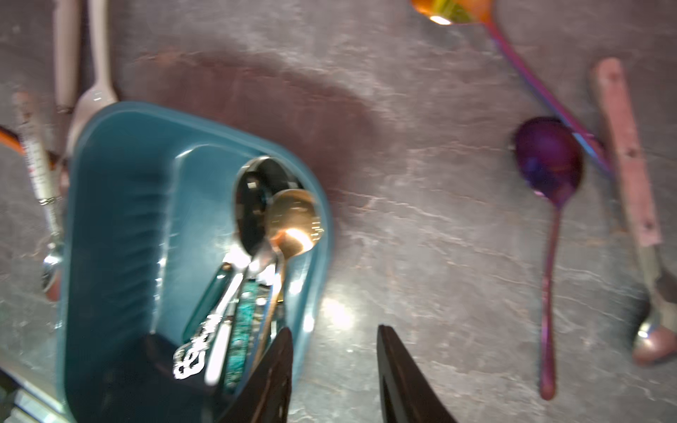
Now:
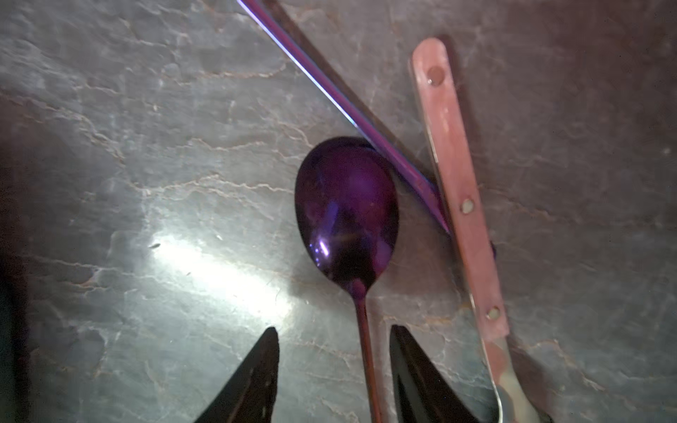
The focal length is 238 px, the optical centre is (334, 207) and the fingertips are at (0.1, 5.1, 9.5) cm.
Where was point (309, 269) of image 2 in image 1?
[507, 200]
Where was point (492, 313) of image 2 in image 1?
[646, 228]
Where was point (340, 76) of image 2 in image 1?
[542, 81]
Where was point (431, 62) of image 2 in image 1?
[609, 70]
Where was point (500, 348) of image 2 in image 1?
[652, 254]
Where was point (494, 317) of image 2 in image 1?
[648, 230]
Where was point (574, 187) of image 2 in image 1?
out of view
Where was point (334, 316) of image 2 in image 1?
[520, 235]
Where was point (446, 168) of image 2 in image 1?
[617, 131]
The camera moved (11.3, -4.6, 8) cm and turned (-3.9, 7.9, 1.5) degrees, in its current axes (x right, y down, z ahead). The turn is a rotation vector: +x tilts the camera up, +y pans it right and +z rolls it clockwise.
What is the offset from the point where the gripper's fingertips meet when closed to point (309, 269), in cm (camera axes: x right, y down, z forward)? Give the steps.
Match in image 1: (507, 200)
Lens distortion: small
With the camera's turn undone = (507, 200) rotated by (3.9, -7.9, -1.5) degrees = (461, 181)
Parallax in x = 461 - 309 = 152 px
Pixels from centre = 461 - 334 = 127 px
Depth = (focal length * move right - pixels from centre * move ahead) / parallax = (238 * 11.3 - 127 * 8) / 152 = (2689.4 - 1016) / 152 = 1673.4 / 152 = 11.0 cm
Right of the camera ≈ -1.1 cm
Down from the camera ≈ 2.7 cm
Offset = (right, down, depth) - fingertips = (-1.1, 2.7, 11.0) - (0.1, 5.1, 9.5) = (-1.2, -2.4, 1.5) cm
Would the fingertips close on that exact spot? no
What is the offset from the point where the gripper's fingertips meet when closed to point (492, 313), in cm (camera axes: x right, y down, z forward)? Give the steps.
Match in image 1: (646, 228)
Lens distortion: small
With the camera's turn undone = (646, 228) rotated by (3.9, -7.9, -1.5) degrees = (570, 203)
Parallax in y = 203 - 313 = -110 px
Pixels from centre = 203 - 207 = -4 px
Depth = (focal length * move down - pixels from centre * move ahead) / parallax = (238 * (-4.6) - (-4) * 8) / (-110) = (-1094.8 - (-32)) / (-110) = -1062.8 / (-110) = 9.7 cm
Right of the camera ≈ 6.4 cm
Down from the camera ≈ 4.1 cm
Offset = (right, down, depth) - fingertips = (6.4, 4.1, 9.7) - (0.1, 5.1, 9.5) = (6.3, -1.0, 0.2) cm
Would the fingertips close on that exact spot? no
